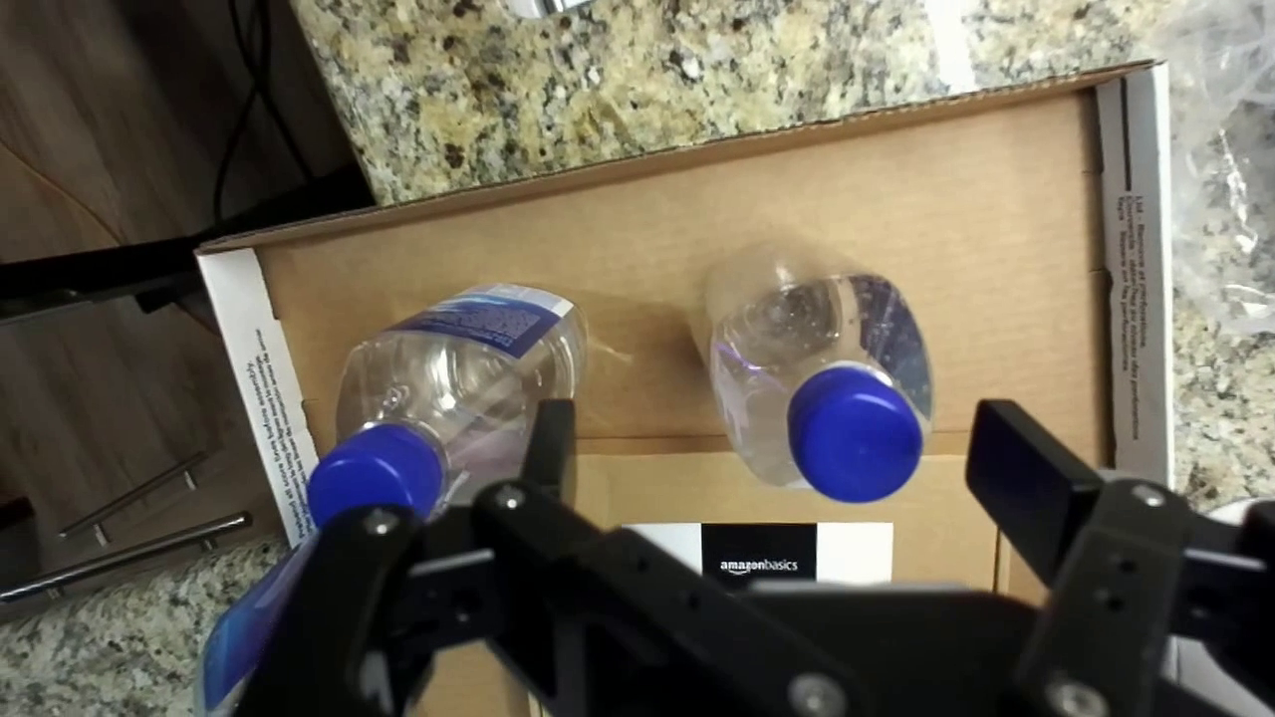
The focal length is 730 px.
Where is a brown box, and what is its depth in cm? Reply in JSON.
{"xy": [989, 192], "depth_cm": 32.9}
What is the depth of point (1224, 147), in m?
0.316
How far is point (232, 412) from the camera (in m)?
1.353
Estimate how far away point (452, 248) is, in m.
0.352
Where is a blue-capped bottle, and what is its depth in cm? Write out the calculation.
Pixel: (812, 347)
Opposite edges: (718, 402), (922, 339)
Apparent size = sqrt((922 - 718)^2 + (402 - 339)^2) = 214 px
True size: about 6.3 cm
Depth = focal length * true size / apparent size = 730 * 6.3 / 214 = 21.5 cm
